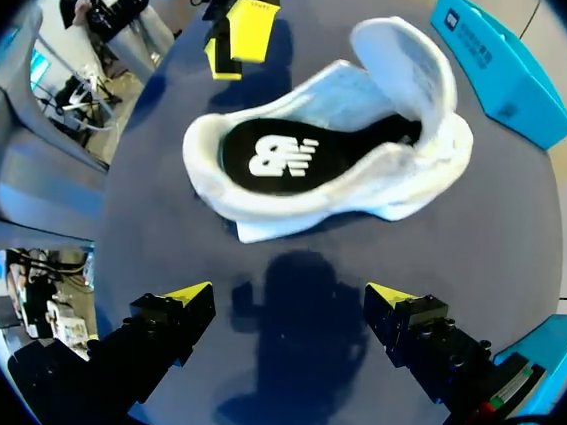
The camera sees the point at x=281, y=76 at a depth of 0.253 m.
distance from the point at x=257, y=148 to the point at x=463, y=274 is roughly 0.264 m
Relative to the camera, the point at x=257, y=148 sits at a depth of 0.144 m.
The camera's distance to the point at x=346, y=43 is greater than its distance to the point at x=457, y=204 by 0.070 m.
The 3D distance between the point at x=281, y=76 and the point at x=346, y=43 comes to 0.147 m.
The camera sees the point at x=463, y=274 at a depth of 0.175 m.
